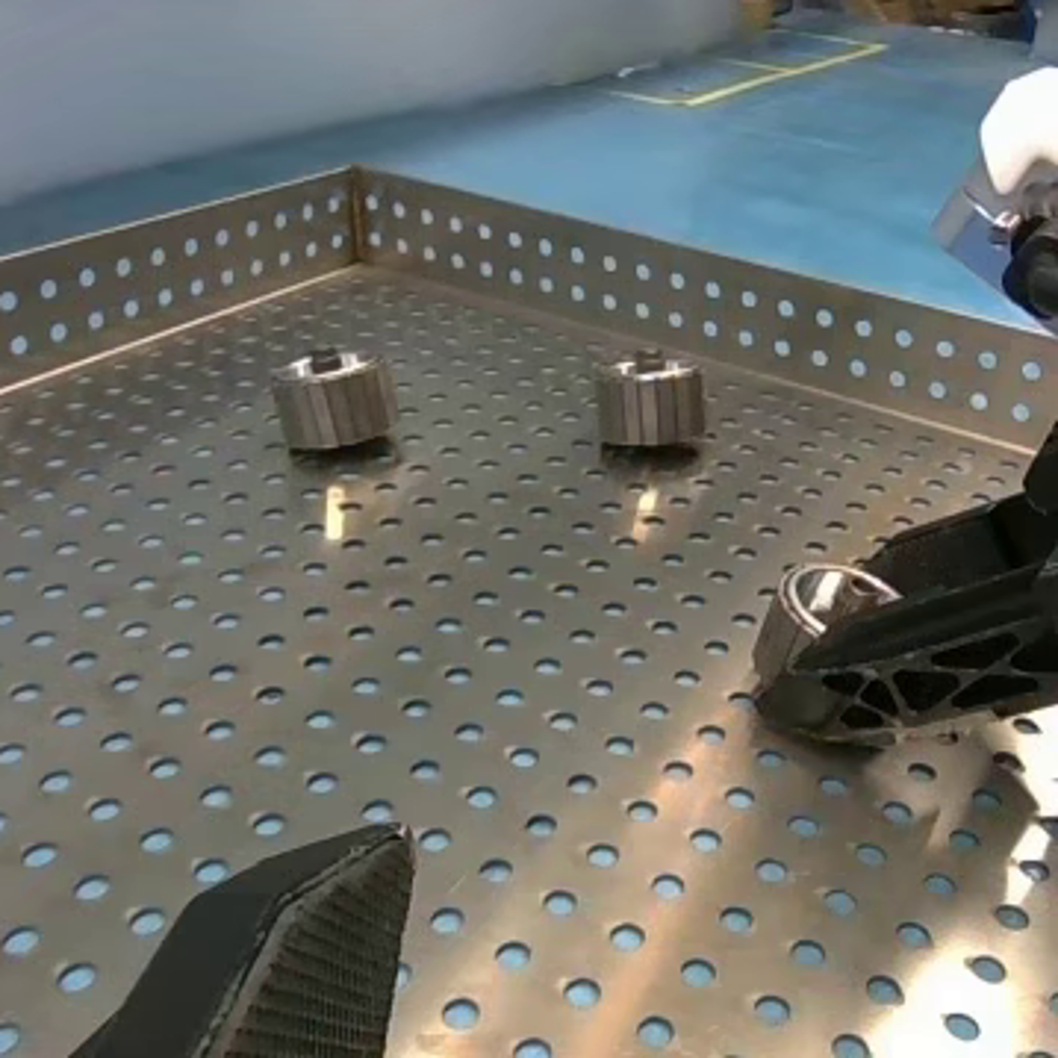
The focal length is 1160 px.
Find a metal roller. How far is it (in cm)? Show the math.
Location: (337, 402)
Edge pixels: (277, 412), (391, 383)
Size in the image = sqrt((391 - 277)^2 + (412 - 383)^2) = 118 px
True size: about 3.4 cm
Distance from the camera = focal length * true size / size in the image = 1160 * 3.4 / 118 = 33.4 cm
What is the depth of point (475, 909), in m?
0.216
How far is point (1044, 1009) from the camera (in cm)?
20.8
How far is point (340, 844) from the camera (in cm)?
9.4
